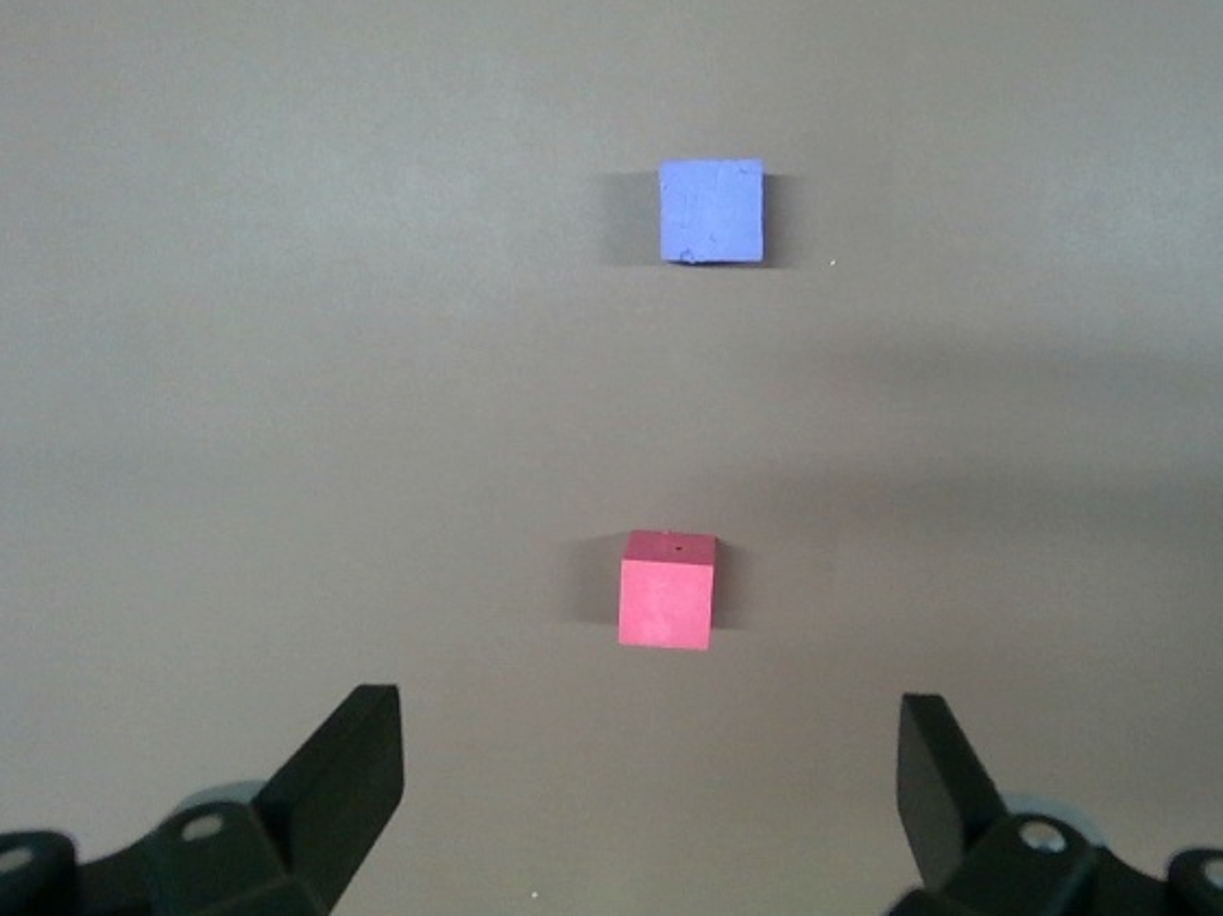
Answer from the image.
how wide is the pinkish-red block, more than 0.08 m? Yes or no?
no
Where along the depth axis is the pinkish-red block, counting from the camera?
0.547 m
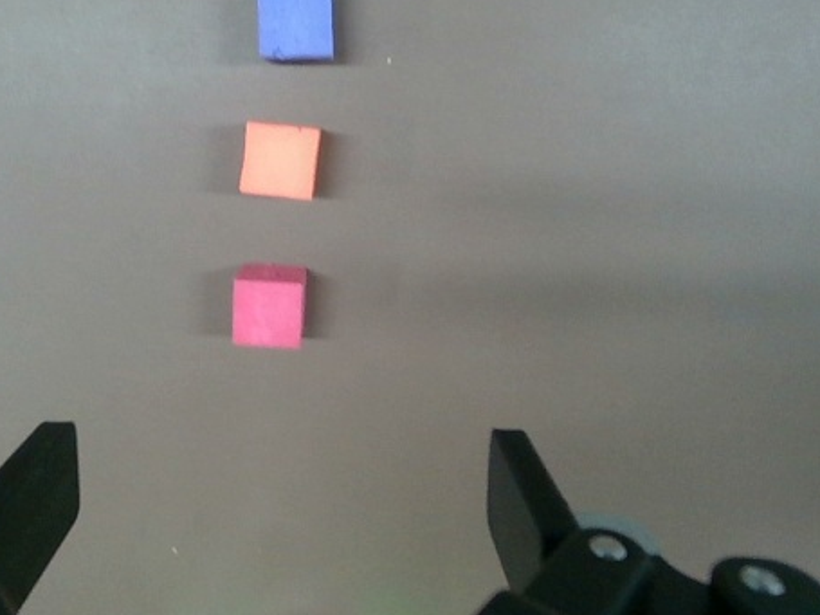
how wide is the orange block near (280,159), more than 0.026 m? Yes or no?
yes
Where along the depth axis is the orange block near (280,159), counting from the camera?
0.596 m
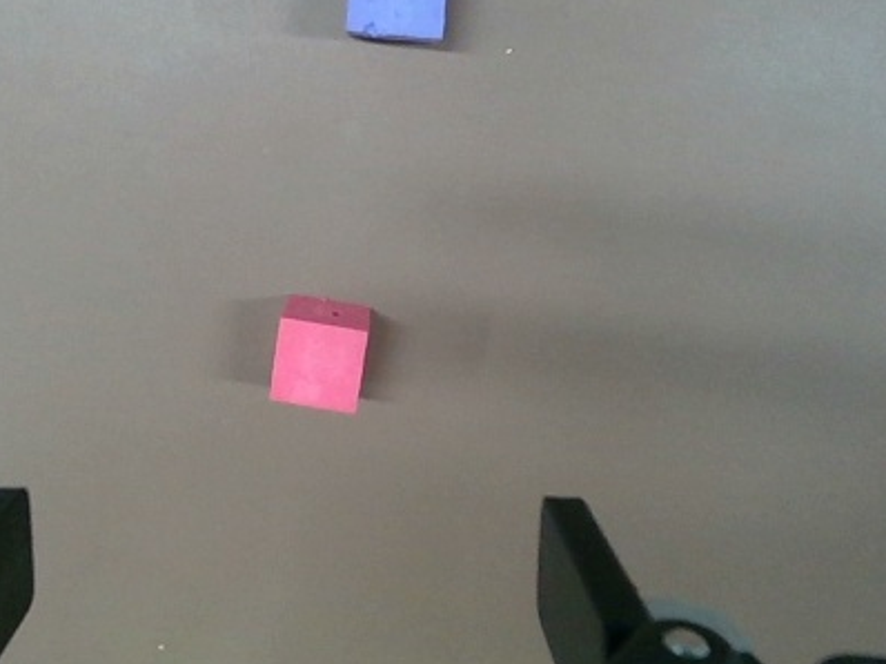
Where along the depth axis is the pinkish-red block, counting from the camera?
0.578 m
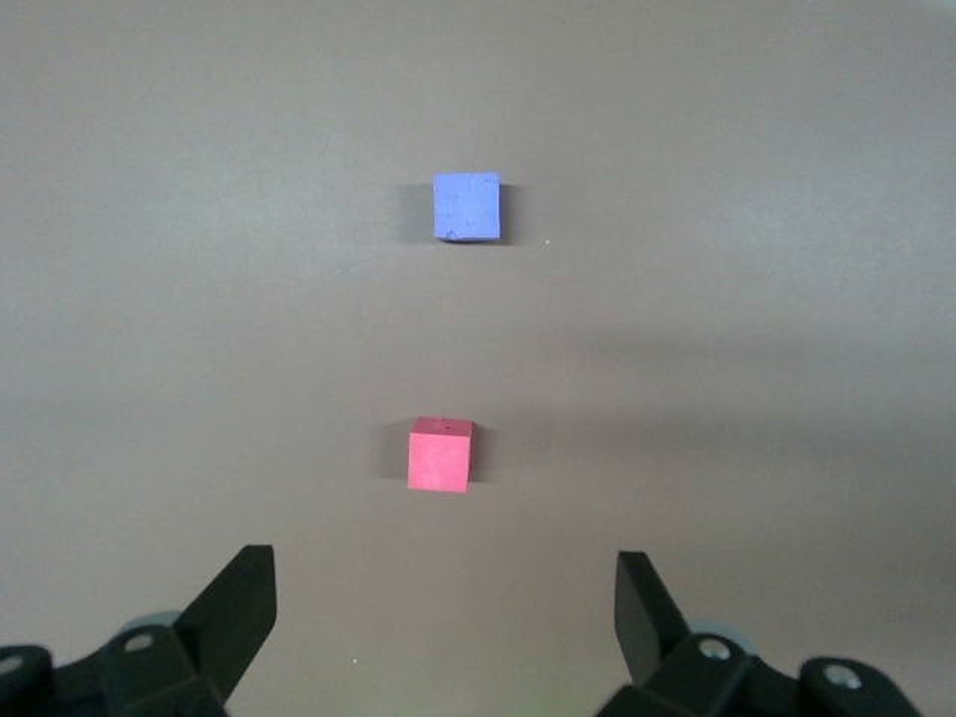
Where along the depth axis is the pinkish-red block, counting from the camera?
0.577 m
